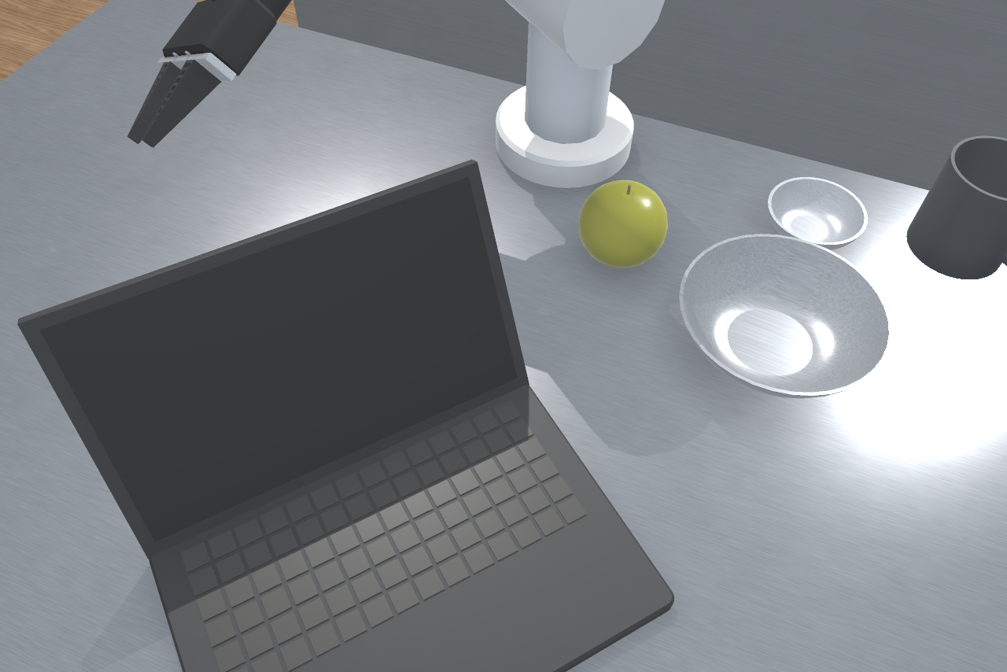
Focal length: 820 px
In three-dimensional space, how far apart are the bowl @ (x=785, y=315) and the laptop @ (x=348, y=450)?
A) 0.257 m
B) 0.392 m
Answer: B
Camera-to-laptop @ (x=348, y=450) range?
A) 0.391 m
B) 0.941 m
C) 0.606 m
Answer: C
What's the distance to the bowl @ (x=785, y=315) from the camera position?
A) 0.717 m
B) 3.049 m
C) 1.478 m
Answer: A
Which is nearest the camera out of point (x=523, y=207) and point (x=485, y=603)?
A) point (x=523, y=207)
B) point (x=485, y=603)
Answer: B
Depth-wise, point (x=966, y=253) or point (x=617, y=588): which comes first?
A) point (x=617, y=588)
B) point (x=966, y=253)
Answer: A
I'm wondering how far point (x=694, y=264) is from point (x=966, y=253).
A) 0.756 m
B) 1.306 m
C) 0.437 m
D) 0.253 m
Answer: D
